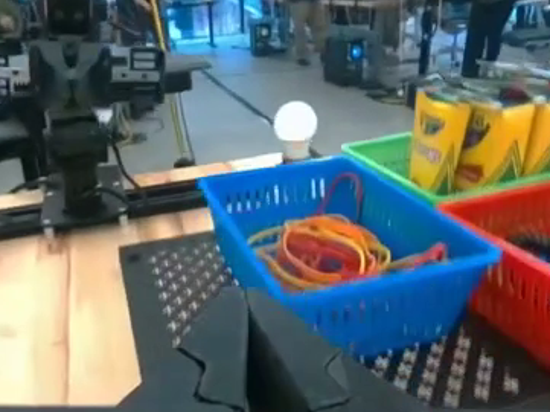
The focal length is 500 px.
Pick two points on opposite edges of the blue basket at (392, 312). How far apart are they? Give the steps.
Actual size ≈ 16.7 cm
Edges: (225, 175), (457, 321)
Apparent size = sqrt((457 - 225)^2 + (321 - 175)^2) = 274 px
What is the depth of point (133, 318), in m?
0.30
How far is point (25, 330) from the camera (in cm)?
52.0
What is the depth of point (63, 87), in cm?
43.3
